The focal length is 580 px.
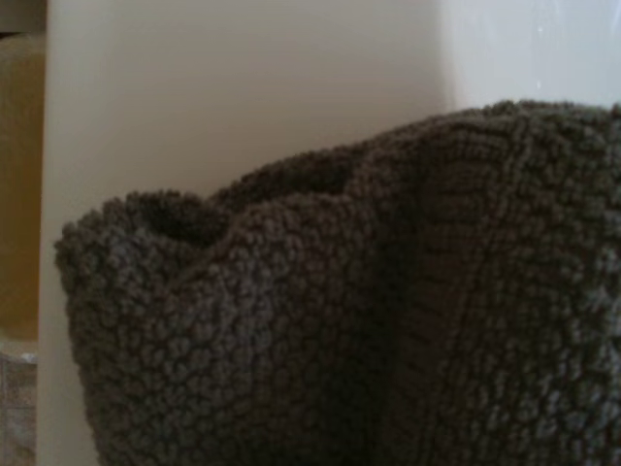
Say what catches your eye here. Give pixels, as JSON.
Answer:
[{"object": "cloth", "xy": [369, 321]}]

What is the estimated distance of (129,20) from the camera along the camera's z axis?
0.15 meters

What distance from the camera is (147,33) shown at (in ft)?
0.49

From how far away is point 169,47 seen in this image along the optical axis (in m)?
0.15
